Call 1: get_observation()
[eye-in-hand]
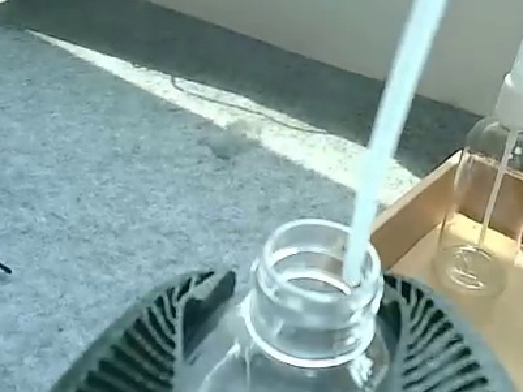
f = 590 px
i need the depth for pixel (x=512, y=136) 25.5 cm.
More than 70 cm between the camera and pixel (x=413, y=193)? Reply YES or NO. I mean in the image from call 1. NO.
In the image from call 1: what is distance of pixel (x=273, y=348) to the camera 10.3 cm.
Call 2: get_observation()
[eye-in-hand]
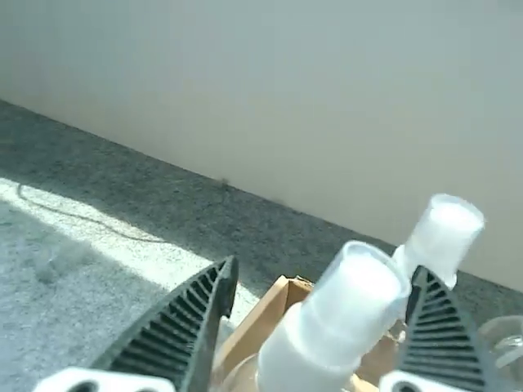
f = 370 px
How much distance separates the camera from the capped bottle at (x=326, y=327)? 8.5 cm.
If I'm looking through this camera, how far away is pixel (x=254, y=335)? 20.2 cm.
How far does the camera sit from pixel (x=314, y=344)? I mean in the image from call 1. 10.1 cm.
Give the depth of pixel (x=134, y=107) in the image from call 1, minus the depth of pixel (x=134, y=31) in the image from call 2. 11.5 cm.
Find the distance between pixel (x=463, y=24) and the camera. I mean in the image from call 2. 23.7 cm.
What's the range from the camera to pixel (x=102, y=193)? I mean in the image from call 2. 33.7 cm.
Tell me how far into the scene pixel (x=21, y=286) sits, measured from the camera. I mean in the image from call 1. 31.1 cm.
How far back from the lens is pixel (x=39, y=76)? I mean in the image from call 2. 42.9 cm.
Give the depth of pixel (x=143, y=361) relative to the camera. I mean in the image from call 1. 9.5 cm.
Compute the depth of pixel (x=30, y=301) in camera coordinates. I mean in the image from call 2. 23.2 cm.
